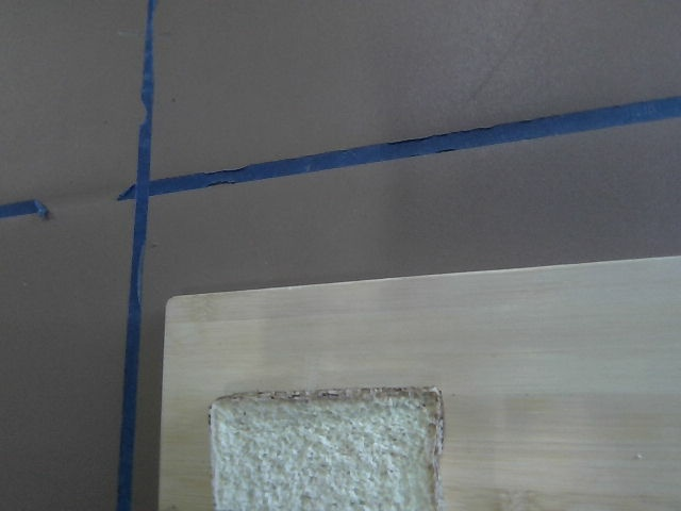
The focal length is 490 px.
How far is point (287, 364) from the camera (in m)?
0.25
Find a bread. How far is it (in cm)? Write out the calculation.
Position in the image: (346, 447)
Edges: (211, 449), (441, 449)
Span in pixels = 441 - 211 = 230 px
True span ≈ 10.6 cm
Distance = focal length × true span / span in pixels = 490 × 10.6 / 230 = 22.6 cm
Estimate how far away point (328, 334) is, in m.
0.25
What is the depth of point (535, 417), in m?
0.21
